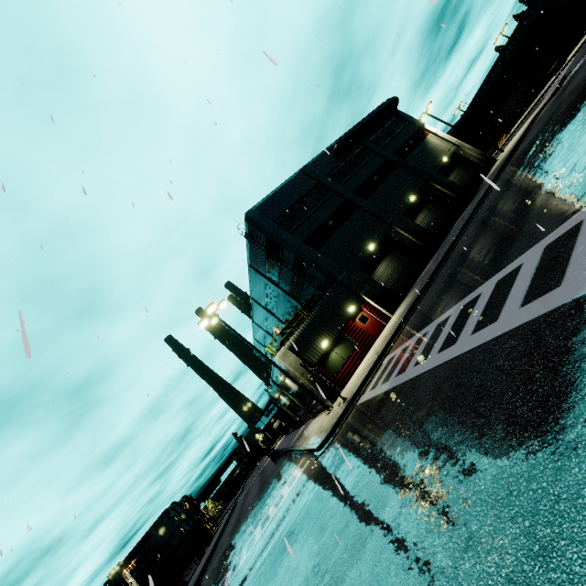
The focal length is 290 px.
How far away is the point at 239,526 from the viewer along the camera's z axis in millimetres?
24047

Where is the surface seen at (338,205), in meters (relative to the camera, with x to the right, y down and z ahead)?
(4.22, -8.14, 27.27)

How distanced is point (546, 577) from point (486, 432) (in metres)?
1.82

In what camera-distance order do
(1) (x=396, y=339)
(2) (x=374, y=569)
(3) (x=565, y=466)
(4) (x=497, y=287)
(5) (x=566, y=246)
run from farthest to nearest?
(1) (x=396, y=339), (4) (x=497, y=287), (5) (x=566, y=246), (2) (x=374, y=569), (3) (x=565, y=466)

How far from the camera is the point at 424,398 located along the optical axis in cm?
646

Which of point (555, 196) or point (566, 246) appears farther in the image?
point (555, 196)

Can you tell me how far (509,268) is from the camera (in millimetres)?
7078

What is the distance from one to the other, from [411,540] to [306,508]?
6656 mm

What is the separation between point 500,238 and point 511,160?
18306 mm

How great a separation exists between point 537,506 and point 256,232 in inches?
1017

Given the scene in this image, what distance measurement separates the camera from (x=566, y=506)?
2.32 metres

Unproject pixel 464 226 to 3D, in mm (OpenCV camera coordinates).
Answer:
(11609, -4489, 19812)

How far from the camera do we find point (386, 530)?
4.36m

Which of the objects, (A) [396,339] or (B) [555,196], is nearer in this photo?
(B) [555,196]

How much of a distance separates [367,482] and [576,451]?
181 inches

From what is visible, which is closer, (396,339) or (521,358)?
(521,358)

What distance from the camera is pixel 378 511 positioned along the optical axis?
195 inches

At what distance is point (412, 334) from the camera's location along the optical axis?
12336mm

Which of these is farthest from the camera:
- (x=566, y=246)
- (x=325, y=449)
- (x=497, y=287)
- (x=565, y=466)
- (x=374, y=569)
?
(x=325, y=449)

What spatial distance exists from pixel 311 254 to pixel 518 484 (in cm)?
2182

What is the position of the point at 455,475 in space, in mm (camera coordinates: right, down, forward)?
(2098, 2359, 3783)

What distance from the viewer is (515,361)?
14.0ft

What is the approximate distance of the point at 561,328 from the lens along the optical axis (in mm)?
3832
